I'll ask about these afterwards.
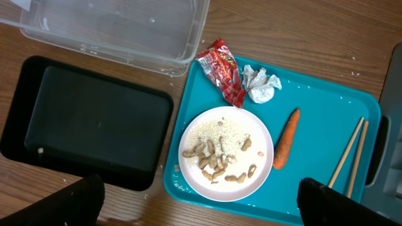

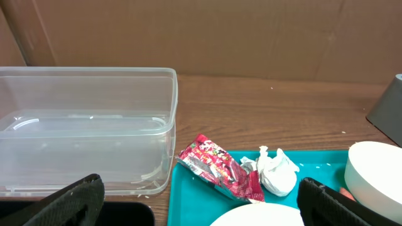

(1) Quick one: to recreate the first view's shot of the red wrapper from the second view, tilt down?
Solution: Yes
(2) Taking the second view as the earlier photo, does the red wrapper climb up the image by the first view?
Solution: Yes
